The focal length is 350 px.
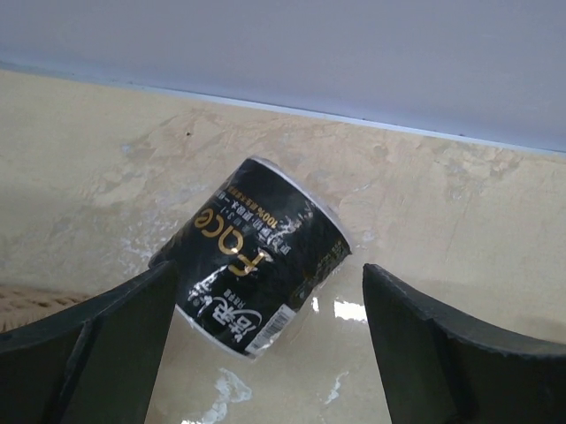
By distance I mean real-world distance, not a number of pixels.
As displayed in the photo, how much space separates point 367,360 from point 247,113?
243 mm

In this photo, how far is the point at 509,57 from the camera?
23.0 centimetres

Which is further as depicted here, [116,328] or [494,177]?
[494,177]

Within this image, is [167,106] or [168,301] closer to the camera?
[168,301]

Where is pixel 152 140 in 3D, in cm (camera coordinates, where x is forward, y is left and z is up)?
(32.4, 12.8, 7.0)

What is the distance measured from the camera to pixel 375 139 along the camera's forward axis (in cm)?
31.9

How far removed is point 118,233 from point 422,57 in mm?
285

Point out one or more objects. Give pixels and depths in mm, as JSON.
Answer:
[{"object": "glossy black roll", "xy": [256, 256], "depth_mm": 199}]

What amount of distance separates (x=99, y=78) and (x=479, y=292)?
40.7 centimetres

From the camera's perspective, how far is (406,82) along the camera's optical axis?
27.4 centimetres

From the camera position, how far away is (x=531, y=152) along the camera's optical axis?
31.2 centimetres

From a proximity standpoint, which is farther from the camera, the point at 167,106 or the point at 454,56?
the point at 167,106

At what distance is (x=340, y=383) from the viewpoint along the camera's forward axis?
0.273m

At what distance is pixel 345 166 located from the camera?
1.029ft

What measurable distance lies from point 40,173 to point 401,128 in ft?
1.117

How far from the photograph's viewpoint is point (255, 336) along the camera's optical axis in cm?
20.5

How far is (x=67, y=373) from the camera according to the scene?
0.233 ft

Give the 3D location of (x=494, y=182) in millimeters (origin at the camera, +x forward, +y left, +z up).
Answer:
(307, -185, 29)
